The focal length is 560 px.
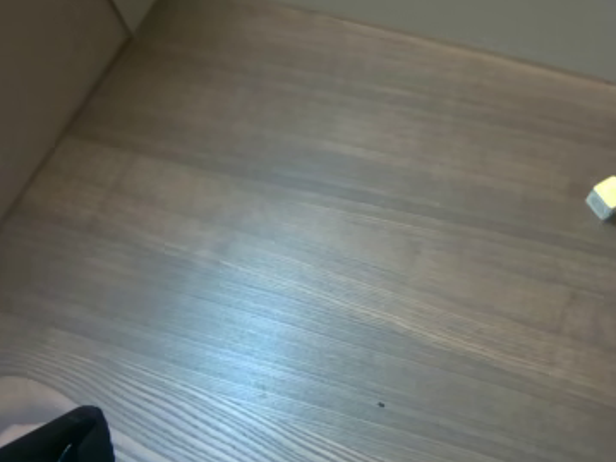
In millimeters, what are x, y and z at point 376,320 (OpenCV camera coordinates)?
(72, 91, 565)

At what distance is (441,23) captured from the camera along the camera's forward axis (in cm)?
68.5

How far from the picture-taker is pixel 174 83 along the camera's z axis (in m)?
0.755

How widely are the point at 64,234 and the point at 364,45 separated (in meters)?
0.432

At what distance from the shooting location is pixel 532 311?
0.542 m

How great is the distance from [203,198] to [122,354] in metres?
0.191

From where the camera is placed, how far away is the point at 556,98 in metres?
0.650

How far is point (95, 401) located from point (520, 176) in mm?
508

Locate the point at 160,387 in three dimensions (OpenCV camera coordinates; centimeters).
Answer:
(-14.3, 15.5, 57.4)

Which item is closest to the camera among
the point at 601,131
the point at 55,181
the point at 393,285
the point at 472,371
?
the point at 472,371

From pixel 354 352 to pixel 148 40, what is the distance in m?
0.522

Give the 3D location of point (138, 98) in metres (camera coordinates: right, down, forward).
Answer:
(-0.213, -0.169, 0.752)

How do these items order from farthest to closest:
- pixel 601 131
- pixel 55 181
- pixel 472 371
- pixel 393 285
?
pixel 55 181 > pixel 601 131 > pixel 393 285 > pixel 472 371

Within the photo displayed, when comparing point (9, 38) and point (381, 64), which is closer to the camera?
point (9, 38)

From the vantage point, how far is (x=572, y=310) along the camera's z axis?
53.5cm

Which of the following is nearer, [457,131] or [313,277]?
[313,277]

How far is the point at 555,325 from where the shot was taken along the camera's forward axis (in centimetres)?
53.2

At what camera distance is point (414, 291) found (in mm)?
572

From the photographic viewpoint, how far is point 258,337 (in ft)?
1.900

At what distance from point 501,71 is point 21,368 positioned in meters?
0.640

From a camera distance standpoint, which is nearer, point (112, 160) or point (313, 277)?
point (313, 277)

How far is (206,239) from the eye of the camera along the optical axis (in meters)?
0.641

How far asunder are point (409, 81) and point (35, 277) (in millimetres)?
489
